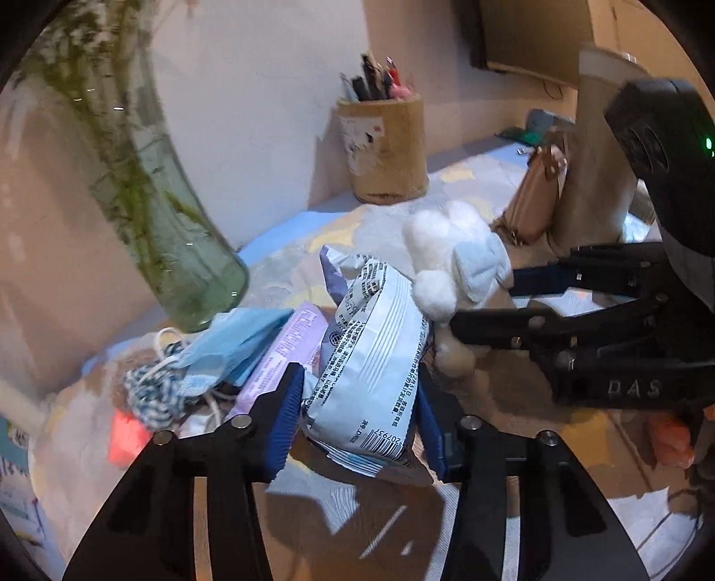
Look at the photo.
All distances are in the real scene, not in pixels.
point 582,288 ↔ point 338,522 distance	18.5 cm
depth at point 304,79	21.6 cm
nearer the camera, point 311,82 or point 301,353	point 301,353
